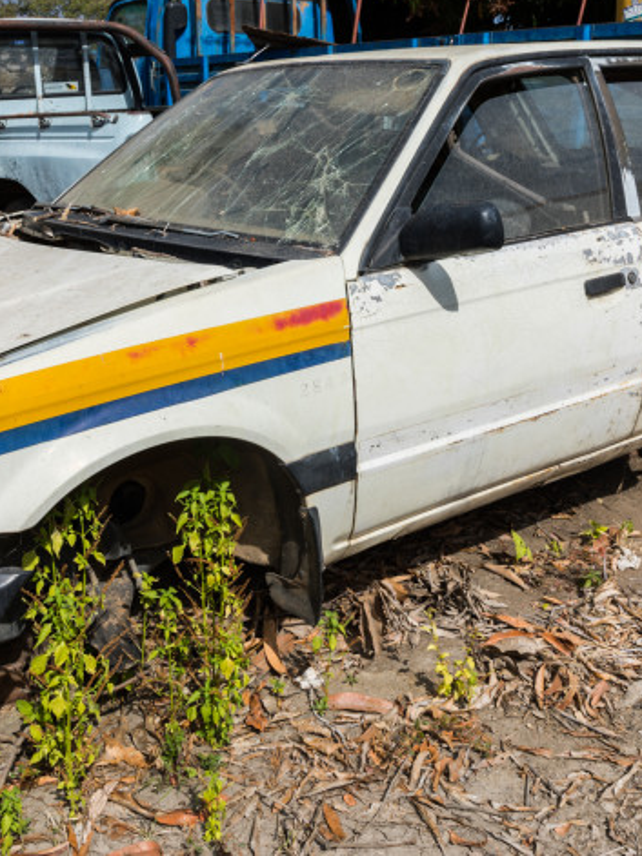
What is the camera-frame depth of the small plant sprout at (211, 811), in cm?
254.3
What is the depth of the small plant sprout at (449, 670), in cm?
304.7
